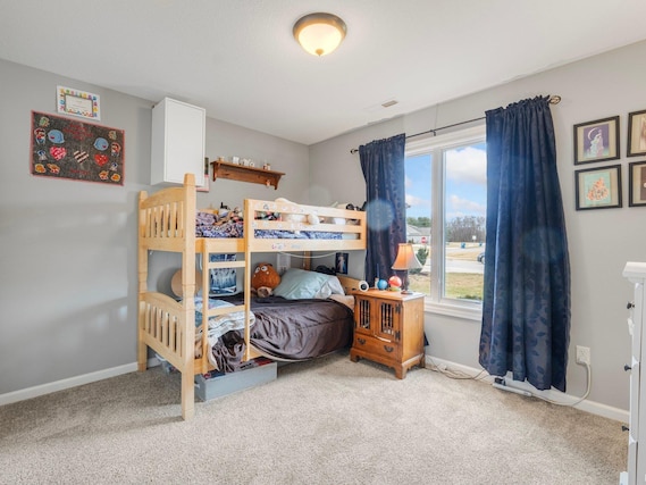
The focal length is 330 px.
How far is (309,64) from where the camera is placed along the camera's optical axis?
7.64 ft

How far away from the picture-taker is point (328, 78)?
2.54 meters

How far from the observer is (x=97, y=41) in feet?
6.67

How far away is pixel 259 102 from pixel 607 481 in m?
3.37

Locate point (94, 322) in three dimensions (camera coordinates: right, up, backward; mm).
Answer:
(-1862, -648, -2586)

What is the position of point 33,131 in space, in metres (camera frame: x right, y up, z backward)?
(-2.13, 0.82, -2.31)

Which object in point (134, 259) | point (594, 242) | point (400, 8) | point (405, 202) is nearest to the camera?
point (400, 8)

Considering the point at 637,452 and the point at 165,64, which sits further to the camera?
the point at 165,64

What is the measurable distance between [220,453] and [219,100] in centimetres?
271

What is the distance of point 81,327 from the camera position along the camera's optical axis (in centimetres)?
252

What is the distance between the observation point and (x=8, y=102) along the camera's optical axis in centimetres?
222

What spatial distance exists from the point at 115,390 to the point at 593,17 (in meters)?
3.90

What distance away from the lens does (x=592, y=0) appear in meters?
1.75

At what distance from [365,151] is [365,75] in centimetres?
110

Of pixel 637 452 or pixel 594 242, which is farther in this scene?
pixel 594 242

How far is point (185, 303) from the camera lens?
2060 mm

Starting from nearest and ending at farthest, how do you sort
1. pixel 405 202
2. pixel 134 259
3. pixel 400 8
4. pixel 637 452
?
1. pixel 637 452
2. pixel 400 8
3. pixel 134 259
4. pixel 405 202

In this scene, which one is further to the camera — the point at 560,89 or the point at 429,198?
the point at 429,198

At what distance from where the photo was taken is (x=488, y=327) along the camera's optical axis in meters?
2.63

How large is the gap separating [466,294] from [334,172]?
200cm

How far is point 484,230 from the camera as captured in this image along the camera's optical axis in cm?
288

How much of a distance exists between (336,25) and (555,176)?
5.91ft

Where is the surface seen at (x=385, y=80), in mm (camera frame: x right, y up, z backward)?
(478, 1259, -2568)
